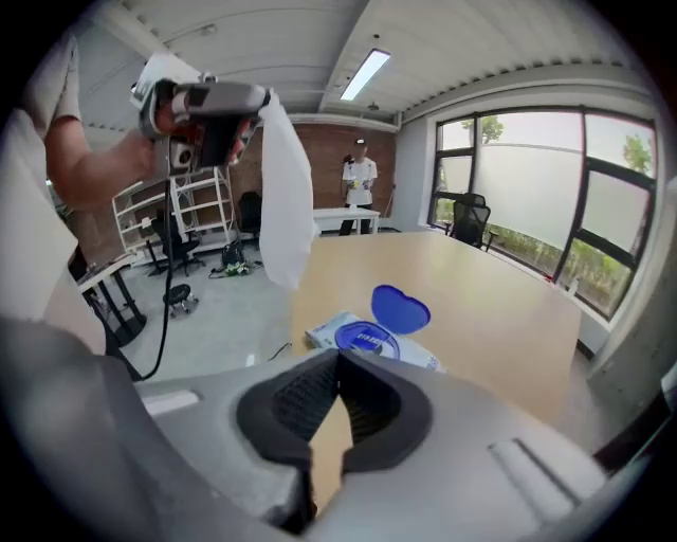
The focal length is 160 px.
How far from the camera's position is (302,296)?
426mm

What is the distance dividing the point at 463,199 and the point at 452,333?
250.5cm

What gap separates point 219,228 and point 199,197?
920mm

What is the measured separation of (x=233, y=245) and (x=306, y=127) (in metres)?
3.14

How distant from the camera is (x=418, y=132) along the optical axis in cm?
269.1

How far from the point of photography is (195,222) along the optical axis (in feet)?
9.72

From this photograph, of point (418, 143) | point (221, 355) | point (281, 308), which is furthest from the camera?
point (418, 143)

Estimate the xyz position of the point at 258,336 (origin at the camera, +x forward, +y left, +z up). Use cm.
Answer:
(131.4, 73.5, -58.5)

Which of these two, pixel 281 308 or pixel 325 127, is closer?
pixel 281 308

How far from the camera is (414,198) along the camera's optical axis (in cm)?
343.0

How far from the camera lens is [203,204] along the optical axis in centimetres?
254.9

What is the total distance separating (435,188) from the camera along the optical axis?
3.05m

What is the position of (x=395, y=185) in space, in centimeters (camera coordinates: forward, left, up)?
(400.0, -158.4, 243.6)

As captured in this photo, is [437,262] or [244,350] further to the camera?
[244,350]

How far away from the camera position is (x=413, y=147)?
3.00 metres

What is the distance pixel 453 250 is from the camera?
2.242ft

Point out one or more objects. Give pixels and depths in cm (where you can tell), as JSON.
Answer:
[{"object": "pack", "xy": [360, 340], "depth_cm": 24.5}, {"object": "white wet wipe", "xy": [282, 201]}]

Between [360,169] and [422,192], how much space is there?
1.97 metres
